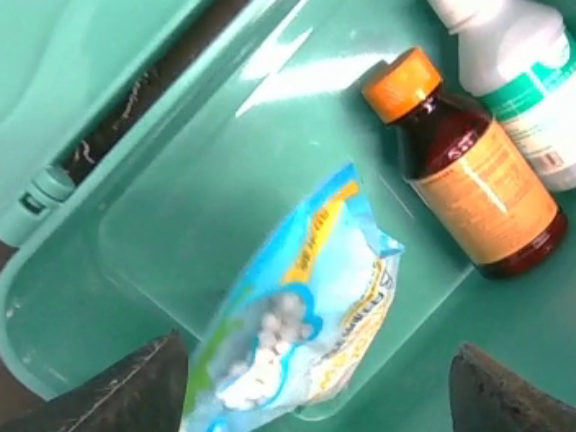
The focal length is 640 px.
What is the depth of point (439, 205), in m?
0.263
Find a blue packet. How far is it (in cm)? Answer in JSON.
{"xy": [292, 333], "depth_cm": 18.6}
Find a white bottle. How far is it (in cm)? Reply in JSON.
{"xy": [524, 64], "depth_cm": 24.5}
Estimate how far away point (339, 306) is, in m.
0.190
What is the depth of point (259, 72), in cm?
26.8
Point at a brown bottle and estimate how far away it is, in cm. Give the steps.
Pixel: (467, 169)
Edge pixels: (384, 67), (540, 261)
Span in pixels = √((540 − 384)² + (261 − 67)²) = 249 px
Physical span ≈ 10.1 cm
Depth = focal length × physical span / span in pixels = 640 × 10.1 / 249 = 26.0 cm
